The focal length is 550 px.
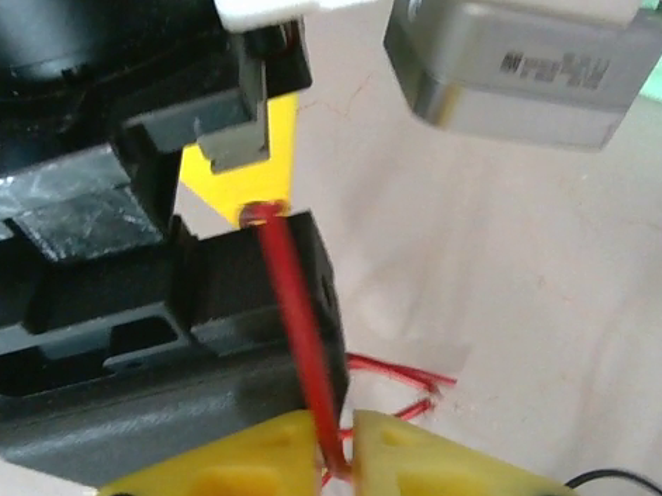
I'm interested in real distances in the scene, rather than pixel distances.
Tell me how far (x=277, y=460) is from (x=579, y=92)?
0.085 meters

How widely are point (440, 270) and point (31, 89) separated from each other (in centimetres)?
24.1

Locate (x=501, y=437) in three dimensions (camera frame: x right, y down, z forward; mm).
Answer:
(77, 86, 252)

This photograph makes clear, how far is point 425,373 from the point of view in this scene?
0.887 feet

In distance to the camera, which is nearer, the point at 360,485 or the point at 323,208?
the point at 360,485

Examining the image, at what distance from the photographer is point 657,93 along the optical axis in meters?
0.344

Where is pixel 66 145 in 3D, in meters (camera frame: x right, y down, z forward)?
(-0.037, -0.014, 0.077)

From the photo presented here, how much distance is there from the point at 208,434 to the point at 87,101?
2.23 inches

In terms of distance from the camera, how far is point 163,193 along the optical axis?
0.089 m

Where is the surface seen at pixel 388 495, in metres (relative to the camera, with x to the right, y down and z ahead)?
(0.007, 0.029, 0.065)

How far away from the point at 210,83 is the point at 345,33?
1.218 ft

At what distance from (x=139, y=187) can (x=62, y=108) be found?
19 millimetres

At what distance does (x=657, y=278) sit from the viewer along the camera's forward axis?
288 mm

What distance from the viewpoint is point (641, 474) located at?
9.40 inches

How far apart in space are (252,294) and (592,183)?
295mm

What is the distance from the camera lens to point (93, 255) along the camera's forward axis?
0.086 meters

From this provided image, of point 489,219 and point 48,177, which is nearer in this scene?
point 48,177

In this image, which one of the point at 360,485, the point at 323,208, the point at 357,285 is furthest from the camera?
the point at 323,208

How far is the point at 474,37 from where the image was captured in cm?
9.4

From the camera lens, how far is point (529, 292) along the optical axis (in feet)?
0.950

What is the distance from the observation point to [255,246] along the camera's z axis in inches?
3.64

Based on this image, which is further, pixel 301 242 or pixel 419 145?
pixel 419 145

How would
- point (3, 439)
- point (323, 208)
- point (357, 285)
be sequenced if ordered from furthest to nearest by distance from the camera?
point (323, 208) > point (357, 285) > point (3, 439)
